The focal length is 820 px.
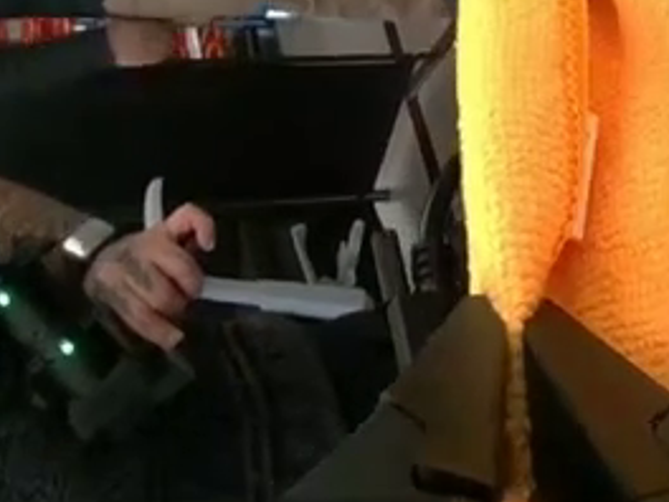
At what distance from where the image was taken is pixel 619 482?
6.1 centimetres

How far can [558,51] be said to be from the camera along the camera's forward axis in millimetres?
113

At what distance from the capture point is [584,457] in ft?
0.228

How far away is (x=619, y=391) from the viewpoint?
0.247 ft

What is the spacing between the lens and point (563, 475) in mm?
76

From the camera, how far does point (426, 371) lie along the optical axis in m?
0.082

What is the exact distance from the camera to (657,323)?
102 mm

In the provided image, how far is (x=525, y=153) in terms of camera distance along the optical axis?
0.105 metres

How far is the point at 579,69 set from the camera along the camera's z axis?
0.113 metres
